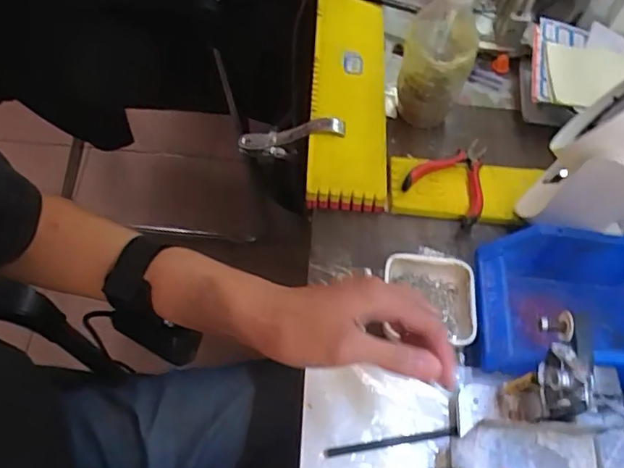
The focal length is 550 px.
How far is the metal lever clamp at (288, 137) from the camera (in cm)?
59.6
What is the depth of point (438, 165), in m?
0.562
